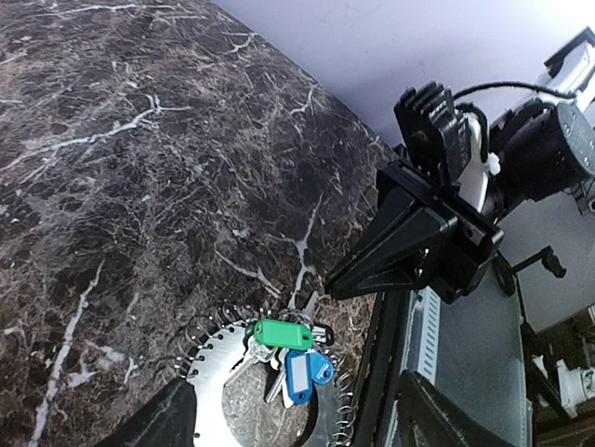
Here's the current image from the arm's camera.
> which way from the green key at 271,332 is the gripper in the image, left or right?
right
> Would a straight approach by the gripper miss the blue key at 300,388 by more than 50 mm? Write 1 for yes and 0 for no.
1
